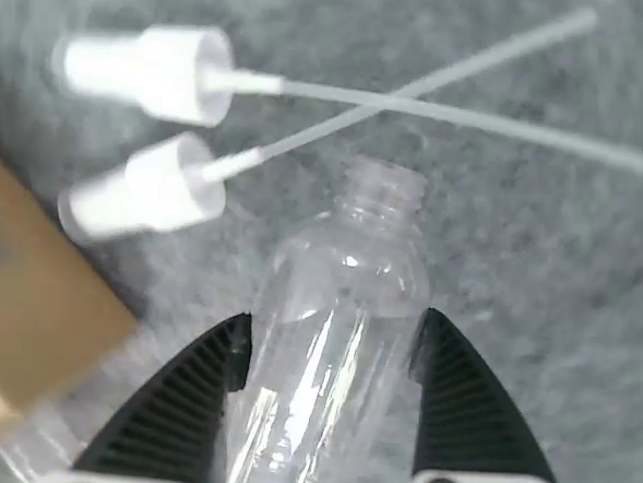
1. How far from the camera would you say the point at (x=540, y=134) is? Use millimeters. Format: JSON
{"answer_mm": 124}
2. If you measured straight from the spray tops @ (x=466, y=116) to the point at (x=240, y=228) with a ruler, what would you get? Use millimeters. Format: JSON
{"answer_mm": 72}
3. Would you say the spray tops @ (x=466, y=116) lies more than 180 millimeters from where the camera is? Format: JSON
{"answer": false}
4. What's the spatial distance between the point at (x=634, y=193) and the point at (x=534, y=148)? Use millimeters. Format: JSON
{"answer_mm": 28}
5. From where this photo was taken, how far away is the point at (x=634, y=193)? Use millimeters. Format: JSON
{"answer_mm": 124}
